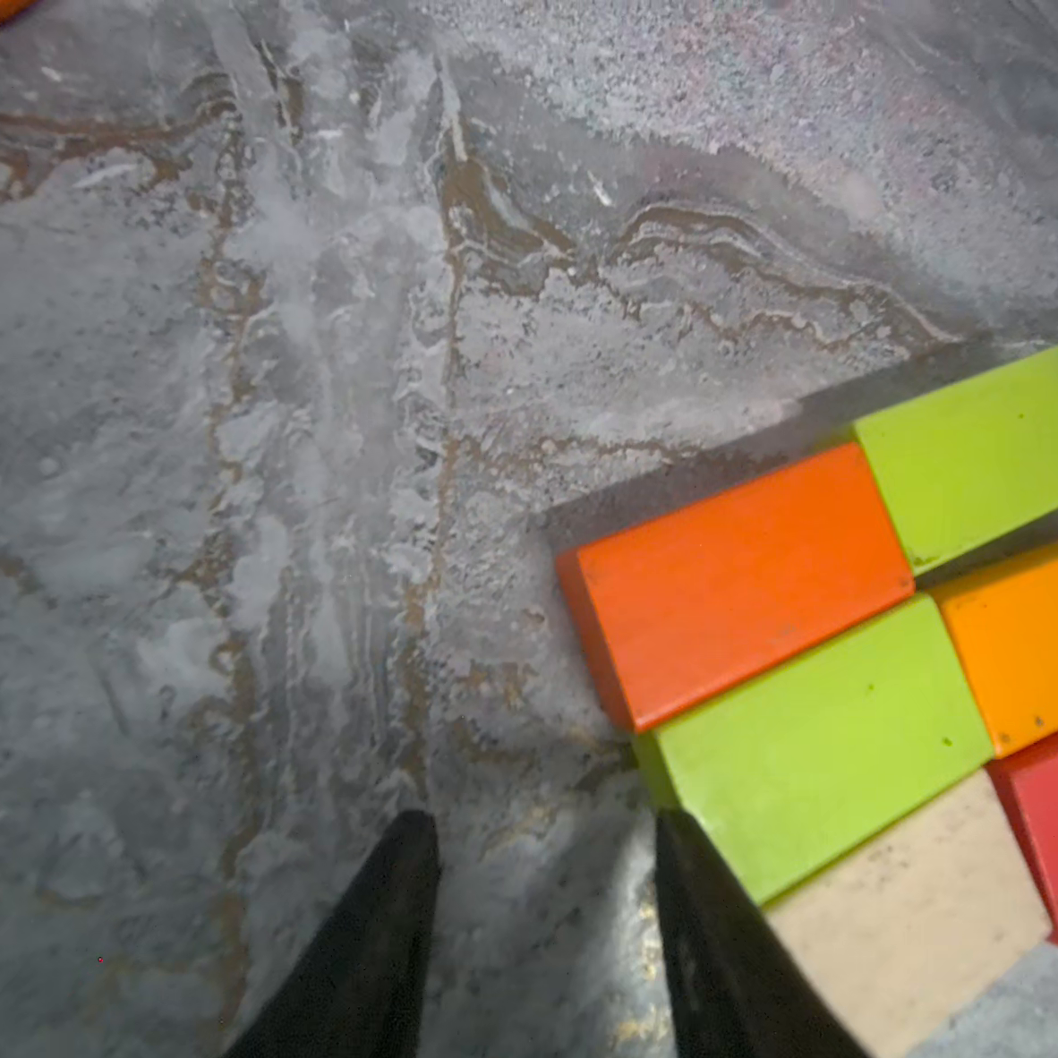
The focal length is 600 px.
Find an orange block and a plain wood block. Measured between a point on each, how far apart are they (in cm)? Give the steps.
Orange block: pixel (737, 579), depth ≈ 9.8 cm
Plain wood block: pixel (922, 915), depth ≈ 9.6 cm
Difference in the image plane ≈ 5.8 cm
Depth difference = 9.8 - 9.6 = 0.2 cm
Straight-line distance = sqrt(difference in the image plane^2 + depth difference^2) = sqrt(5.8^2 + 0.2^2) = 5.8 cm
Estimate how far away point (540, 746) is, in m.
0.100
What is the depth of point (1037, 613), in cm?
10.8
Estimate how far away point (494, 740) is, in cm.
9.9
